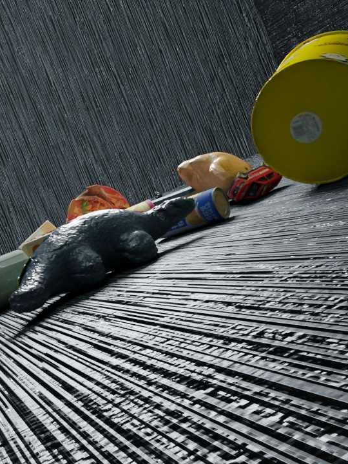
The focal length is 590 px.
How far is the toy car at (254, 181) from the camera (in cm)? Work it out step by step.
Edge pixels: (227, 195), (281, 176)
Actual span ~ 10.4 cm
Span in the image = sqrt((281 - 227)**2 + (195 - 176)**2) = 57 px
Distance = focal length * actual span / span in the image = 590 * 10.4 / 57 = 107.6 cm
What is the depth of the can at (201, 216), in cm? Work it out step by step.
Edge pixels: (161, 236), (230, 214)
Actual span ~ 12.1 cm
Span in the image = sqrt((230 - 161)**2 + (236 - 214)**2) = 72 px
Distance = focal length * actual span / span in the image = 590 * 12.1 / 72 = 99.2 cm
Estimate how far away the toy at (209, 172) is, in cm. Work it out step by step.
Edge pixels: (177, 167), (251, 169)
Actual span ~ 14.5 cm
Span in the image = sqrt((251 - 177)**2 + (169 - 167)**2) = 74 px
Distance = focal length * actual span / span in the image = 590 * 14.5 / 74 = 115.6 cm
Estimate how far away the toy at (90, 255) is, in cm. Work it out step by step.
Edge pixels: (19, 280), (195, 203)
Actual span ~ 27.1 cm
Span in the image = sqrt((195 - 19)**2 + (280 - 203)**2) = 192 px
Distance = focal length * actual span / span in the image = 590 * 27.1 / 192 = 83.3 cm
